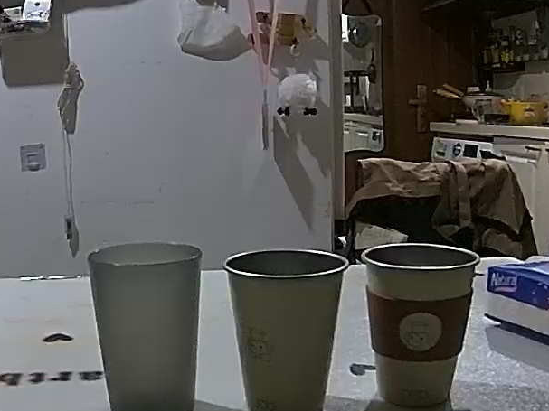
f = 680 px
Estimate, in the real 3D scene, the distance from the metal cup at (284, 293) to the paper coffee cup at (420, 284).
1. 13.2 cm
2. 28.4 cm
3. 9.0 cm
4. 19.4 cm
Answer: 3
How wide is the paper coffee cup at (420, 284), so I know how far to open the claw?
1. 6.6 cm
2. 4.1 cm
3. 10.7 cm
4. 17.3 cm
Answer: 1
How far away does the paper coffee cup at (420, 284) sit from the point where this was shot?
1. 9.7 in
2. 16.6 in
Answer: 2
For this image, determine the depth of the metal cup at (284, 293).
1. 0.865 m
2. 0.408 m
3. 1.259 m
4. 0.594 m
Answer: 2
